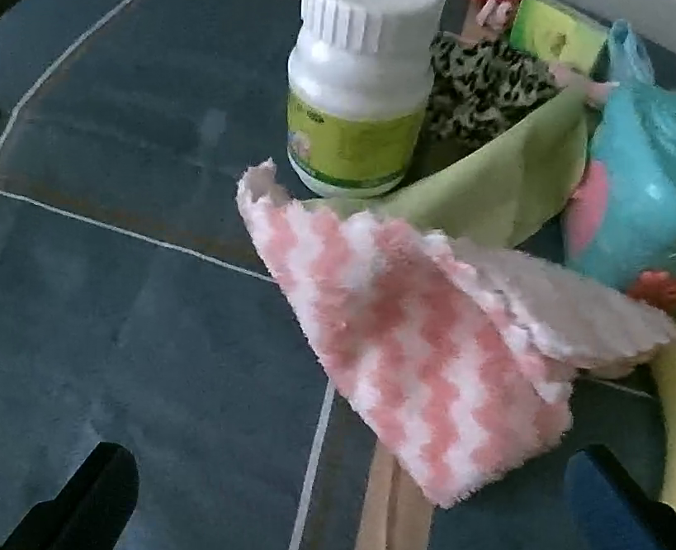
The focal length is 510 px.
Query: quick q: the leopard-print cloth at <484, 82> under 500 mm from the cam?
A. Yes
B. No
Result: A
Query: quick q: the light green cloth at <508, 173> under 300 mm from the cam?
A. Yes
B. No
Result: A
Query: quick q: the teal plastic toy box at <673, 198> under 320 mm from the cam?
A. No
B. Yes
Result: B
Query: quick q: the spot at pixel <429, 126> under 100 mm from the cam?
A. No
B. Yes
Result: A
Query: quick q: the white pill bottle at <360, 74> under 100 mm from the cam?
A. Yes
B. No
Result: B
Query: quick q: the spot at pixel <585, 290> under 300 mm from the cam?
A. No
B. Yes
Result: B
